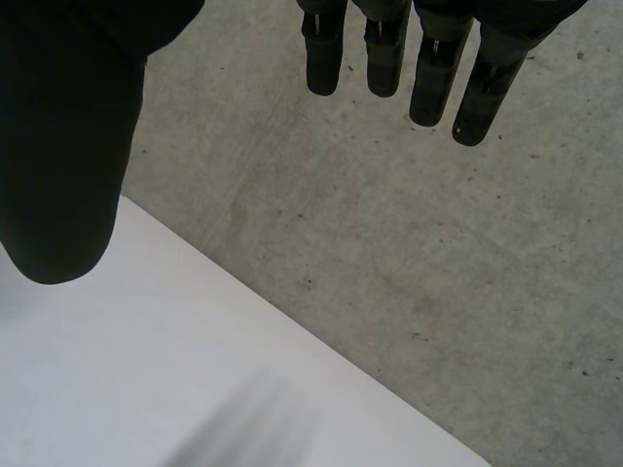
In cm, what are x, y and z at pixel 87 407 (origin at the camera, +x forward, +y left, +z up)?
(31.9, 18.6, -14.9)

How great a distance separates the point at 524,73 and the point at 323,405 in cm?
56.2

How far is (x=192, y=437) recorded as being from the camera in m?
0.349

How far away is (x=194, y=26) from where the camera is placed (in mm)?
717

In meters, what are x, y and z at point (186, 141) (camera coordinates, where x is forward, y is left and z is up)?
(0.738, 0.235, 0.171)

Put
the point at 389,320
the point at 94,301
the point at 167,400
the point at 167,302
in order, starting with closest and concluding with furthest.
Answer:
the point at 167,400, the point at 94,301, the point at 167,302, the point at 389,320

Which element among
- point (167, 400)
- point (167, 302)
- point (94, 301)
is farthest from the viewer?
point (167, 302)

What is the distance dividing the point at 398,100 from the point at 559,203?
0.957 ft

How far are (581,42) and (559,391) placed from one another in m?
0.524

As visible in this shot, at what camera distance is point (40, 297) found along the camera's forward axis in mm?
399

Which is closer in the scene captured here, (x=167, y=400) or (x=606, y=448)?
(x=167, y=400)

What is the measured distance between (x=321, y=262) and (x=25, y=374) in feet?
1.481

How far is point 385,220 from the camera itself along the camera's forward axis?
2.112 ft

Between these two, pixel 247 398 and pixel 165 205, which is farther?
pixel 165 205

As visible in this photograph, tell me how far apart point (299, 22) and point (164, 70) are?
279 mm

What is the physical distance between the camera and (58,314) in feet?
1.284

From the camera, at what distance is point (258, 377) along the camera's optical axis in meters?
0.483

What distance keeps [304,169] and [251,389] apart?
375 millimetres

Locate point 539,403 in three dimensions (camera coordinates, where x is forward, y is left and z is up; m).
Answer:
(0.596, -0.364, -0.272)

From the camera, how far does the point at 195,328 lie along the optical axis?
50.3 cm

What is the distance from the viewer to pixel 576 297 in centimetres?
57.3

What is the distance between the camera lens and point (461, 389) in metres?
0.628

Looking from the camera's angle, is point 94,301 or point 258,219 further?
point 258,219
